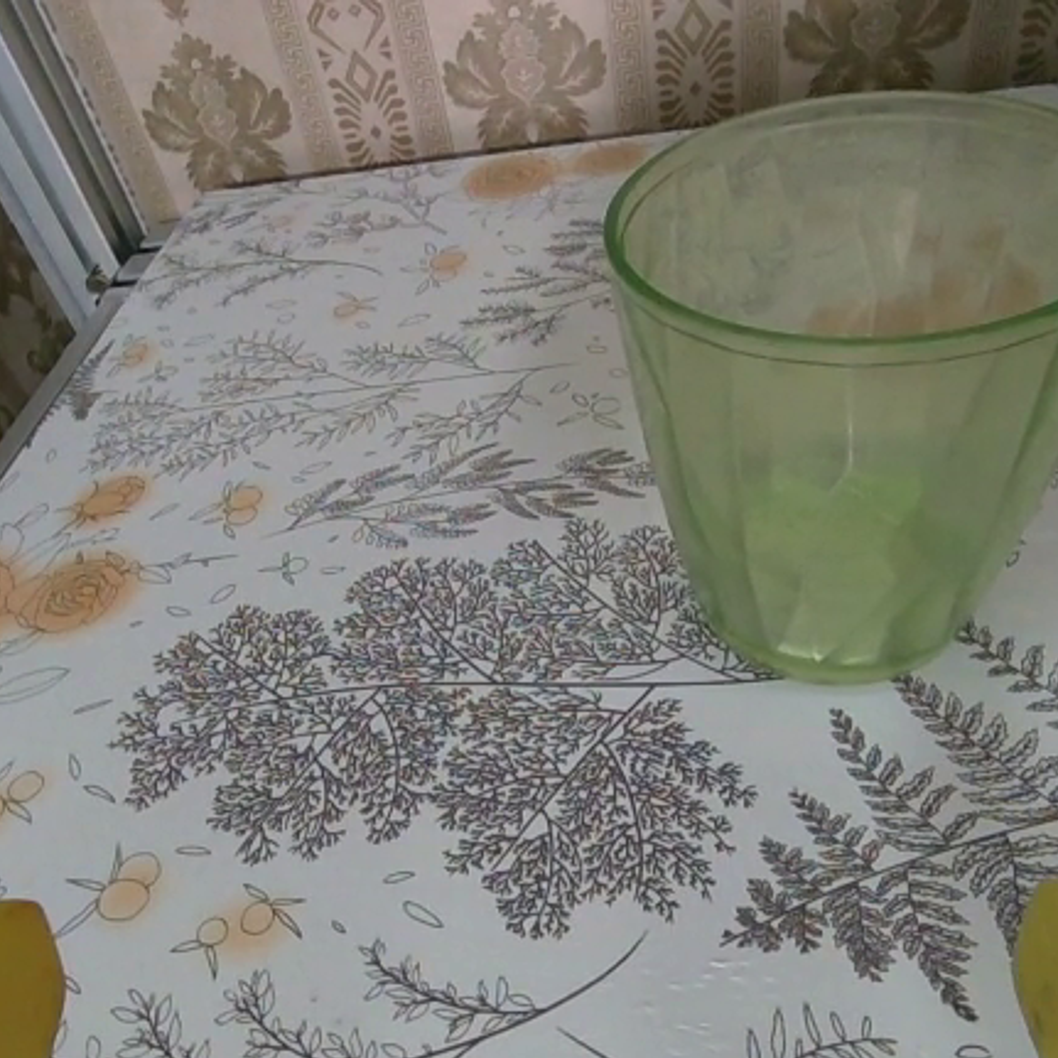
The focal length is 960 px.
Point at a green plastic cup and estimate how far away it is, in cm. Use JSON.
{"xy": [877, 288], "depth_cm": 17.7}
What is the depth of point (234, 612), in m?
0.246
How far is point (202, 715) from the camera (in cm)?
22.4
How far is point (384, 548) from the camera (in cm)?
25.2
